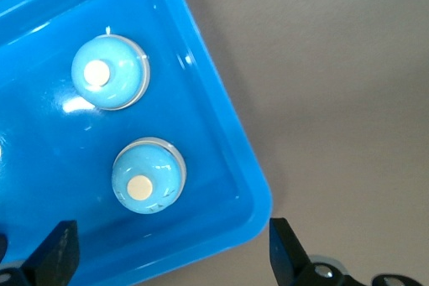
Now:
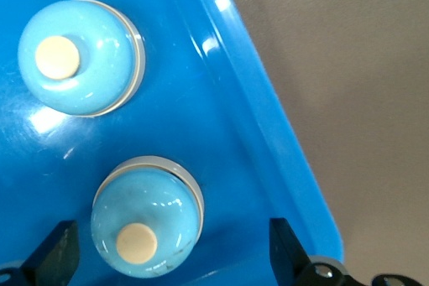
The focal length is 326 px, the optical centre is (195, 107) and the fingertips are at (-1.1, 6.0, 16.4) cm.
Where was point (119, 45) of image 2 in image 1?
[133, 64]
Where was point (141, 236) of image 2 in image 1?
[143, 183]
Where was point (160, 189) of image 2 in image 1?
[157, 158]
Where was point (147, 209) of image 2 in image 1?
[148, 168]
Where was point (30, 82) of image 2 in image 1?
[78, 87]
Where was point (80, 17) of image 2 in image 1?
[110, 48]
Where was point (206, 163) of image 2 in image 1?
[189, 143]
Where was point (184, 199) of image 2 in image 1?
[172, 165]
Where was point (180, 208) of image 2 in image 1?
[169, 170]
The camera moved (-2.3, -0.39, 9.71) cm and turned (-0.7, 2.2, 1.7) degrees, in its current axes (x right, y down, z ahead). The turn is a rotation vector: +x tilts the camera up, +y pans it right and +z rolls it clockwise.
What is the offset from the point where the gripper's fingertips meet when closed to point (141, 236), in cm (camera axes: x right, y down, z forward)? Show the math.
In image 1: (143, 183)
Lens distortion: small
Corrected for the turn = (143, 183) rotated by (0.7, -2.2, -1.7) degrees = (132, 181)
Shift in y = 181 - 236 = -55 px
Pixels from centre = 181 - 107 = 74 px
Depth = (focal length · move down - pixels from centre · move ahead) / shift = (326 · (-0.39) - 74 · 9.71) / (-55) = (-127.14 - 718.54) / (-55) = -845.68 / (-55) = 15.4 cm
Right of the camera = (x - centre x) · depth / focal length = (141 - 195) · 15.4 / 326 = -2.6 cm
Down from the camera = (y - centre y) · depth / focal length = (236 - 107) · 15.4 / 326 = 6.1 cm
From the fingertips = (right, down, depth) - fingertips = (-2.6, 6.1, 15.4) - (-1.1, 6.0, 16.4) = (-1.5, 0.1, -1.0) cm
If I closed now, would that point be between the fingertips? yes
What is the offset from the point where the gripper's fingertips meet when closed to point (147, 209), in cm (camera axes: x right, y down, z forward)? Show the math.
In image 1: (148, 168)
Lens distortion: small
Corrected for the turn = (148, 168) rotated by (0.7, -2.2, -1.7) degrees = (137, 166)
Shift in y = 166 - 209 = -43 px
Pixels from centre = 166 - 107 = 59 px
Depth = (focal length · move down - pixels from centre · move ahead) / shift = (326 · (-0.39) - 59 · 9.71) / (-43) = (-127.14 - 572.89) / (-43) = -700.03 / (-43) = 16.3 cm
Right of the camera = (x - centre x) · depth / focal length = (147 - 195) · 16.3 / 326 = -2.4 cm
Down from the camera = (y - centre y) · depth / focal length = (209 - 107) · 16.3 / 326 = 5.1 cm
From the fingertips = (right, down, depth) - fingertips = (-2.4, 5.1, 16.3) - (-1.1, 6.0, 16.4) = (-1.3, -0.9, -0.1) cm
If I closed now, would that point be between the fingertips? yes
